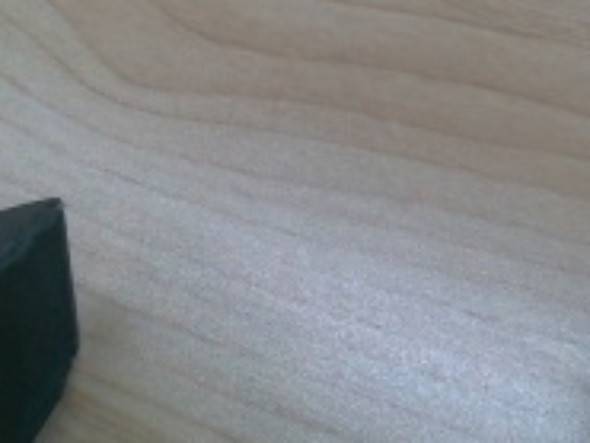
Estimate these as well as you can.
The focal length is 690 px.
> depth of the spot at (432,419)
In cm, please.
9.5 cm
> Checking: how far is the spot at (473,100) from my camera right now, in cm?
11.6 cm
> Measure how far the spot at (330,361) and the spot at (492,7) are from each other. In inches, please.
2.8 in
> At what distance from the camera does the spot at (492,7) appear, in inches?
4.9 in
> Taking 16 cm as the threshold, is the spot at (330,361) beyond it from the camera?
no
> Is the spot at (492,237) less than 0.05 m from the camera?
no
